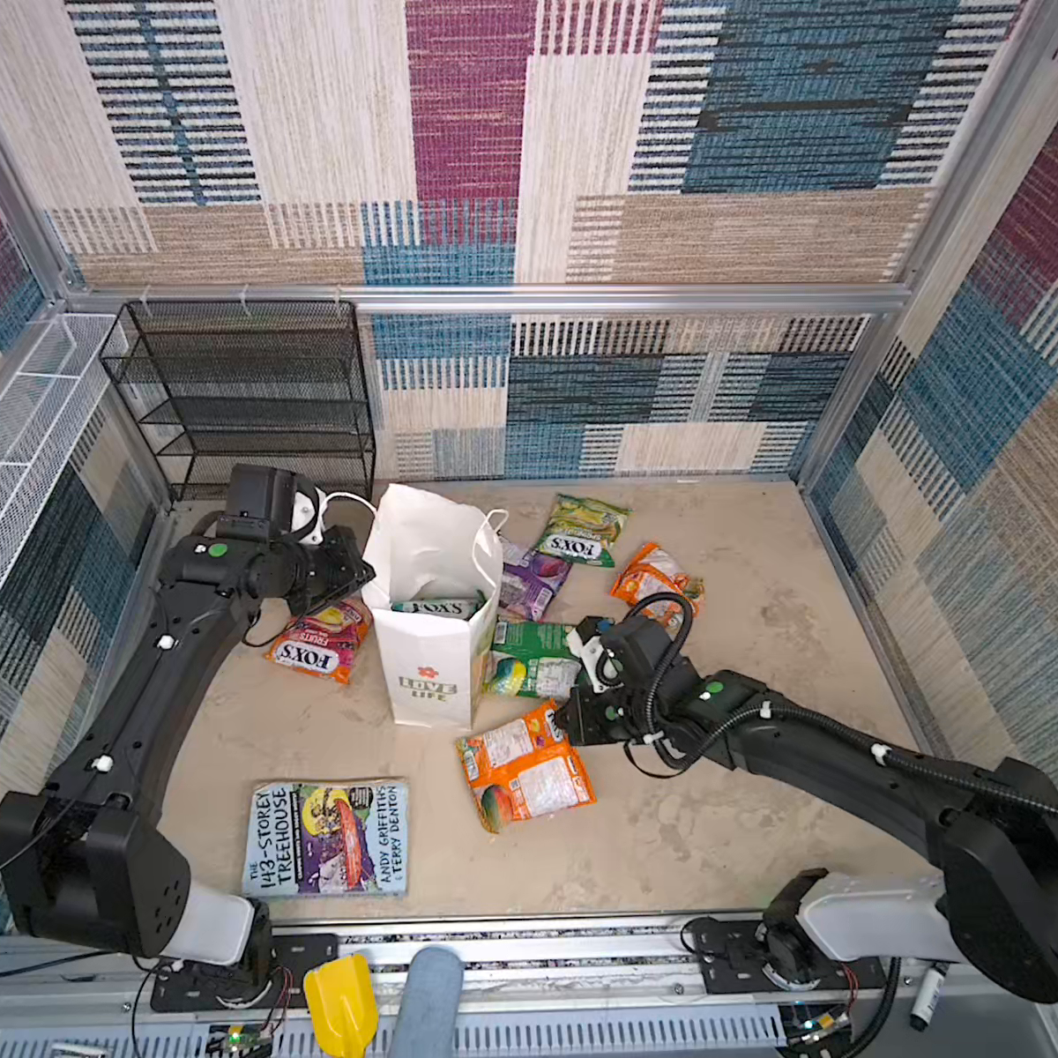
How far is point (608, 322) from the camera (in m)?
1.047
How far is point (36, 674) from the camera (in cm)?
88.4
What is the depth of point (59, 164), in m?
0.832
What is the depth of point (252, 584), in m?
0.563
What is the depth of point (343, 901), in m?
0.788
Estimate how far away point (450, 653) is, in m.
0.779
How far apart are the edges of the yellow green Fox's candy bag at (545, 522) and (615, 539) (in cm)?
12.1
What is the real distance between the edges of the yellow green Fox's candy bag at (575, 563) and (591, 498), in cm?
14.0
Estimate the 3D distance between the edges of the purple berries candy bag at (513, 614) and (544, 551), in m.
0.123
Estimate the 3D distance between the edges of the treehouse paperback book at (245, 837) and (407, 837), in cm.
19.7
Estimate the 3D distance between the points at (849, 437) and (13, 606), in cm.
130.4
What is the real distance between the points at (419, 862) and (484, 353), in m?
0.754
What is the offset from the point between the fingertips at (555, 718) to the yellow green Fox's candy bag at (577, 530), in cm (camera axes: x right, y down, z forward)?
7.5, -24.9, 26.9
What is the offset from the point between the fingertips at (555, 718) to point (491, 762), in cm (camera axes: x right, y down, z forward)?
-8.2, 5.7, 0.4
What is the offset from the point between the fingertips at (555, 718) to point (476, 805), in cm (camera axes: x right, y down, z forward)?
-10.2, 10.9, -0.3
